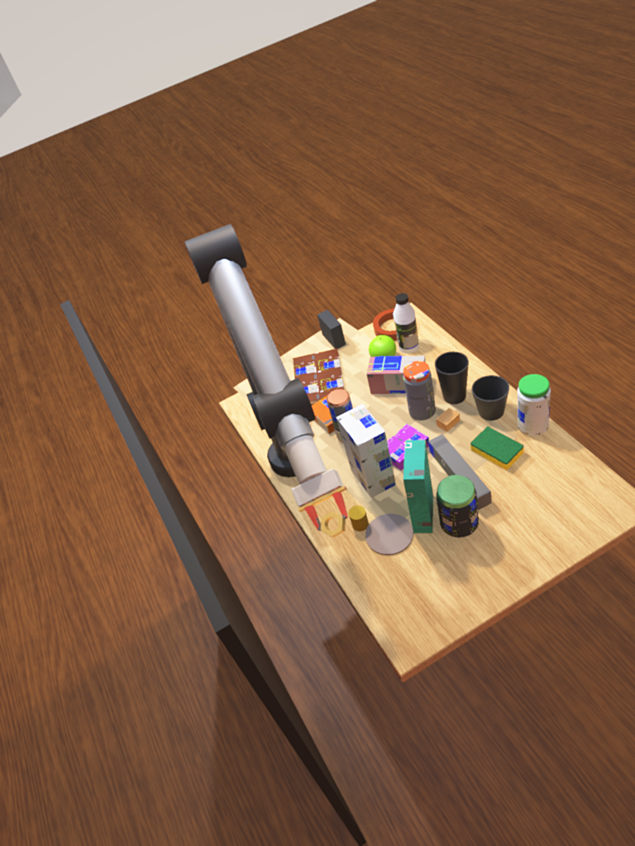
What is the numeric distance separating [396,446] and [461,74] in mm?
3751

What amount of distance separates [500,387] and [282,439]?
589 mm

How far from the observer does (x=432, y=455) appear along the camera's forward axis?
1.561 m

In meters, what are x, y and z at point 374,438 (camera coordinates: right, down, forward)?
(0.113, 0.030, 1.404)

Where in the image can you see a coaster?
[389, 534]

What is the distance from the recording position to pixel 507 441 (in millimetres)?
1518

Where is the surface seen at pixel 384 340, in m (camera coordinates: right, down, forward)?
(0.168, -0.205, 1.763)

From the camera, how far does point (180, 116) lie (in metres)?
4.950

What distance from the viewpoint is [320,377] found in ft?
5.891

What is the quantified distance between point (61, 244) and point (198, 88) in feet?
6.521

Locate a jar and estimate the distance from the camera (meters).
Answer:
[457,506], 1.333 meters

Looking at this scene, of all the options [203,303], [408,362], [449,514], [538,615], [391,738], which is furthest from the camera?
[203,303]

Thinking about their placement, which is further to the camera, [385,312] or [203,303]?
[203,303]

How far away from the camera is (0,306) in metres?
3.714

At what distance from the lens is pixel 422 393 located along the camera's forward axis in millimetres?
1573

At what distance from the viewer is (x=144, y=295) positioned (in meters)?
3.499

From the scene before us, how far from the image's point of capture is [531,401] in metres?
1.465

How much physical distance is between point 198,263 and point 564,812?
1.481 metres

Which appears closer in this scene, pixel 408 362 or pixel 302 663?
pixel 408 362
